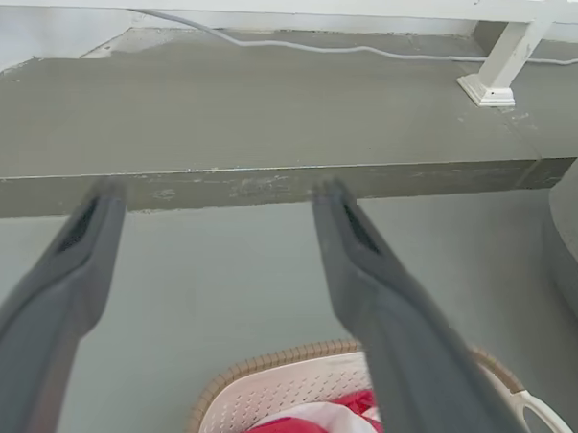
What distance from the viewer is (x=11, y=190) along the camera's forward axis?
52.2 centimetres

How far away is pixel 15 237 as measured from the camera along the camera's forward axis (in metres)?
0.546

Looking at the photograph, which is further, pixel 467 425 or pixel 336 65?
pixel 336 65

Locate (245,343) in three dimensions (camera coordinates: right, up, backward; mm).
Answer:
(-49, -142, -546)

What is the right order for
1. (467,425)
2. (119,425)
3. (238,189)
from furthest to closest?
1. (238,189)
2. (119,425)
3. (467,425)

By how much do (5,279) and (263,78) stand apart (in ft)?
1.566

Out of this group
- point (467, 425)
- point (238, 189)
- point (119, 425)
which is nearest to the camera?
point (467, 425)

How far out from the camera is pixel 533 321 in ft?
2.163

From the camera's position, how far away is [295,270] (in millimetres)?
622

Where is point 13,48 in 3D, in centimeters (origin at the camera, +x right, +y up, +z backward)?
(-40.2, 24.7, -61.3)

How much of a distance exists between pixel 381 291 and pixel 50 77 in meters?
0.702

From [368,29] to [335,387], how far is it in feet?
2.189

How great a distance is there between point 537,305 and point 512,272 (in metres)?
0.050

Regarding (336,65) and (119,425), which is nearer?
(119,425)

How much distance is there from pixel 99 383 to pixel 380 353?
1.562 feet

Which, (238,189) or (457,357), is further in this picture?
(238,189)

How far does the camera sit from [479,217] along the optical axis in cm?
75.8

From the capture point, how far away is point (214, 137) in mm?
633

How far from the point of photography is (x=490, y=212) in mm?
772

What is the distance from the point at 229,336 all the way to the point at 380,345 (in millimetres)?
488

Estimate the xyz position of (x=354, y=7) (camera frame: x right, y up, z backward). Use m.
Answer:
(0.085, 0.271, -0.603)

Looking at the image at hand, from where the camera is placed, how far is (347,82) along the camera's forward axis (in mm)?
783

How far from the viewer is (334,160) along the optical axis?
0.657m
